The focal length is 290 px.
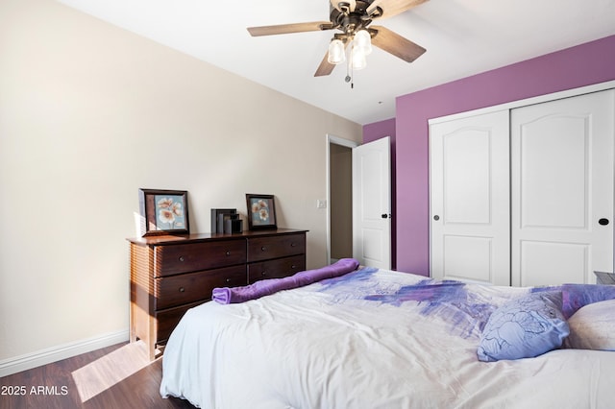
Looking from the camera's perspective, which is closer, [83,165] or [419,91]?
[83,165]

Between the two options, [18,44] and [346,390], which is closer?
[346,390]

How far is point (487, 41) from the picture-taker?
2.48m

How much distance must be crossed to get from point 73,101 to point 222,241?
4.86 feet

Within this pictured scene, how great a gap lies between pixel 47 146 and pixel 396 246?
12.6ft

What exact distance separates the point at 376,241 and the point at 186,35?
3317 millimetres

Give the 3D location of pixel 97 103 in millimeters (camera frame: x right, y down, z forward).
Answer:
(-1604, -775, 2180)

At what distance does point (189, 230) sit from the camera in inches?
105

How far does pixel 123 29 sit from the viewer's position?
231cm

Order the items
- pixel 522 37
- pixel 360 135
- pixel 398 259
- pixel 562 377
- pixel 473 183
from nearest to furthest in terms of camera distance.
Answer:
1. pixel 562 377
2. pixel 522 37
3. pixel 473 183
4. pixel 398 259
5. pixel 360 135

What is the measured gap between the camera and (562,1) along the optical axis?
1987mm

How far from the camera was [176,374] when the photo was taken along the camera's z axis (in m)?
1.42

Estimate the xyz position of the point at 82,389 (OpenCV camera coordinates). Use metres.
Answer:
(-1.32, 1.09, 1.68)

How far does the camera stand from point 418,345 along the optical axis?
1001mm

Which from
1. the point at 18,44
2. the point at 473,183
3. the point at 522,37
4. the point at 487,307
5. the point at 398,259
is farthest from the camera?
the point at 398,259

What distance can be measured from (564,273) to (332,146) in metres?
3.78

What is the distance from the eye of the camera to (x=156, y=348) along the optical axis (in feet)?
6.55

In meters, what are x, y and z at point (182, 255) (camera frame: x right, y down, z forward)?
(-0.91, 0.37, 2.07)

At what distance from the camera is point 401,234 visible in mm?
3707

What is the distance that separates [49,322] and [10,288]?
33cm

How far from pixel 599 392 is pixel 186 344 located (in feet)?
4.73

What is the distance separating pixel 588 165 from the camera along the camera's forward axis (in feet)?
8.27
